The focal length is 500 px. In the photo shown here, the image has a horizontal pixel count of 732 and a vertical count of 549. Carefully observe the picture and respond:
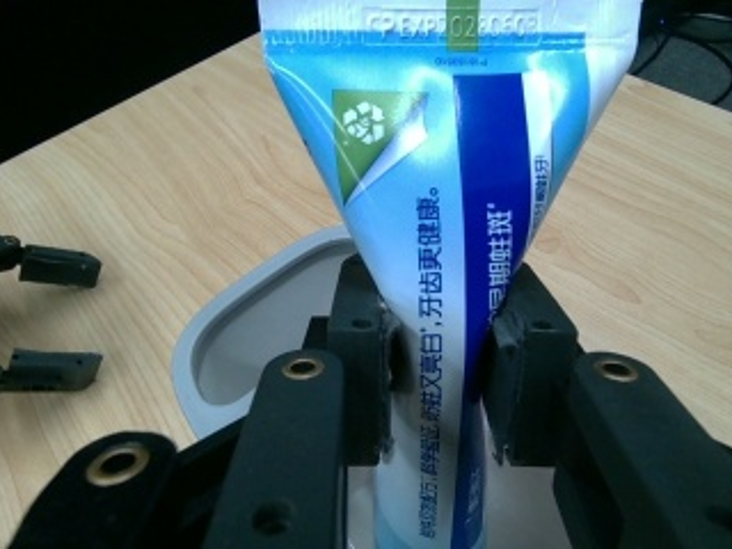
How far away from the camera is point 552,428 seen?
0.077 metres

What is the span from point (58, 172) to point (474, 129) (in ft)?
1.362

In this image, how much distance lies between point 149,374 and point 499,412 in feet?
0.792

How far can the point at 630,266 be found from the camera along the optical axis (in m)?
0.263

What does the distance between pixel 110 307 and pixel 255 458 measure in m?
0.289

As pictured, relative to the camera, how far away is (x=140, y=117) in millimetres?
427

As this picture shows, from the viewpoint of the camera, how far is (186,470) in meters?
0.064

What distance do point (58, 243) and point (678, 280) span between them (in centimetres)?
38.7

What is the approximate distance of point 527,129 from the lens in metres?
0.073

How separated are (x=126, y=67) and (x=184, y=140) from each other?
0.327m

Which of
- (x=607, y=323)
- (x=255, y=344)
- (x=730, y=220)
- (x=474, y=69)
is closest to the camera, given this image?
(x=474, y=69)

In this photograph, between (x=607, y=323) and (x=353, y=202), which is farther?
(x=607, y=323)

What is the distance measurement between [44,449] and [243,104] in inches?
11.21

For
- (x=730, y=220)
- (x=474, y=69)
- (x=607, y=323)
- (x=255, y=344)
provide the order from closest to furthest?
(x=474, y=69), (x=255, y=344), (x=607, y=323), (x=730, y=220)

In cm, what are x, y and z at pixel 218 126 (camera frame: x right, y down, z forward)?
(-11.7, -11.7, 40.1)

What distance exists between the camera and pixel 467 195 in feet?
0.247

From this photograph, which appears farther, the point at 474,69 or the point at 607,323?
the point at 607,323

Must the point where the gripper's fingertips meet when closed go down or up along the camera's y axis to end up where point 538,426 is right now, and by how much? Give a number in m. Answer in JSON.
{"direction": "down", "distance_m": 0.018}

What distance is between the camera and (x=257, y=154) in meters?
0.371

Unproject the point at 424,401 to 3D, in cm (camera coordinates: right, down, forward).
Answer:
(1.0, 2.2, 8.6)

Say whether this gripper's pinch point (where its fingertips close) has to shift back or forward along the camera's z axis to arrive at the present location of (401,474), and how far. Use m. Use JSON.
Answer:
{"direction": "back", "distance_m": 0.021}

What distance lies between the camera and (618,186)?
29.8 centimetres

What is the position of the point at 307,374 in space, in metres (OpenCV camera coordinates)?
(-0.008, 0.014, 0.071)

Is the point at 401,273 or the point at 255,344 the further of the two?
the point at 255,344

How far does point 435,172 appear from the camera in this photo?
7.5 cm

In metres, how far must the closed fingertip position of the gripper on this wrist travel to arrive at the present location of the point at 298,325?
0.063

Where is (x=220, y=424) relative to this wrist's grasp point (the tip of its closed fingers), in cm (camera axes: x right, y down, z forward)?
(-4.7, 2.8, 0.3)
